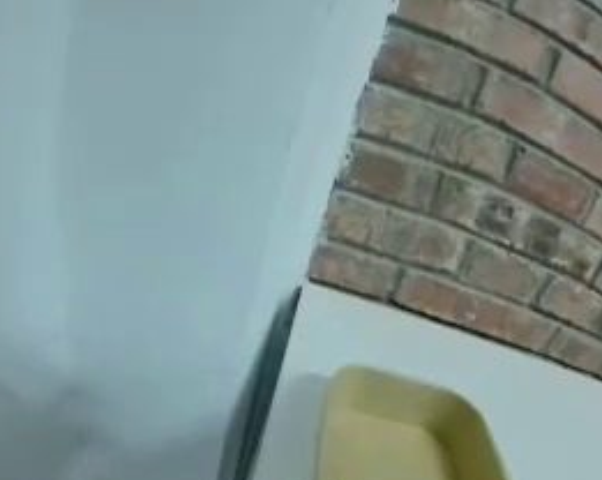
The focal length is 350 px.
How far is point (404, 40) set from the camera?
1.121ft

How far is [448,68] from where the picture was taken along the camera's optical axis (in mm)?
344

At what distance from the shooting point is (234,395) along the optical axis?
0.854ft

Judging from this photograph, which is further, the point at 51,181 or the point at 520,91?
the point at 520,91

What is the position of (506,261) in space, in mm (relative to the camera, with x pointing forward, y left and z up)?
(391, -250, -18)

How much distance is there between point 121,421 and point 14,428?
0.096 metres

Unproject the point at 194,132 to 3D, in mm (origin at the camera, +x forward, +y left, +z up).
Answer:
(198, 59, 62)

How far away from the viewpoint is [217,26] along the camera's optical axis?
180mm

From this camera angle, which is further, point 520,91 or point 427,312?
point 427,312

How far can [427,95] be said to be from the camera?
1.162ft

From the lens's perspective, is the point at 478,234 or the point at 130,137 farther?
the point at 478,234

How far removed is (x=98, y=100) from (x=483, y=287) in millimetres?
427

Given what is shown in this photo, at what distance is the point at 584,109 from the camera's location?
1.085 ft

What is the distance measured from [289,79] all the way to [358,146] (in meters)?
0.205

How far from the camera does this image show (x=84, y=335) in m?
0.247

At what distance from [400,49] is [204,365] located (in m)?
0.352

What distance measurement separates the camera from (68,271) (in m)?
0.230

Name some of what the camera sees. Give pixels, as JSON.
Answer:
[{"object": "yellow container", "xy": [414, 446]}]
